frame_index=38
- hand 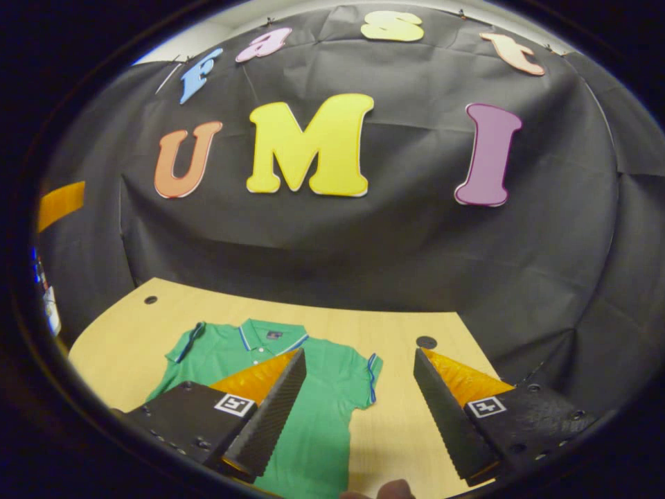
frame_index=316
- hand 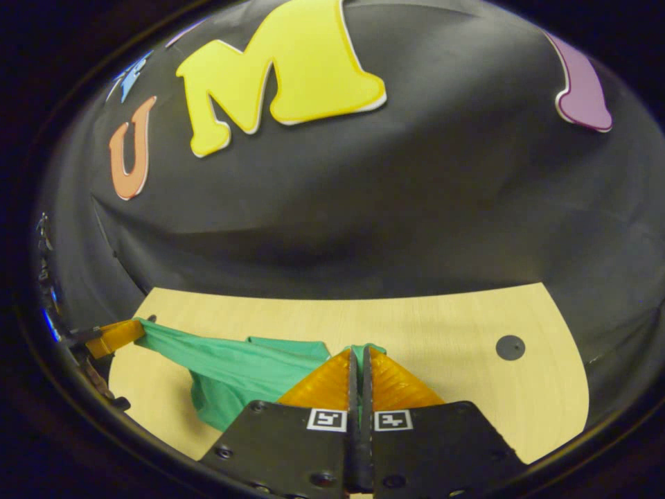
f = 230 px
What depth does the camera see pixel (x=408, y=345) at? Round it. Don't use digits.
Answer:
thirty centimetres
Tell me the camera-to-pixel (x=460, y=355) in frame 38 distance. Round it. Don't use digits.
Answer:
thirty-nine centimetres
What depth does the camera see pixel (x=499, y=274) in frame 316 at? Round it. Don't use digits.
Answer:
thirty-two centimetres
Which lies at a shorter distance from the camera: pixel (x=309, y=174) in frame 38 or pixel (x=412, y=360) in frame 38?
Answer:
pixel (x=412, y=360) in frame 38
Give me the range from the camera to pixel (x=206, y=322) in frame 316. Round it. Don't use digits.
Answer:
forty-two centimetres
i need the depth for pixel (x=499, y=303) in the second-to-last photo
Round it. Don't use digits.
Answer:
fifty centimetres
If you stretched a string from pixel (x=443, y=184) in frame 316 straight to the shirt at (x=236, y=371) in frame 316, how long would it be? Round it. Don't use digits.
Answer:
forty-five centimetres
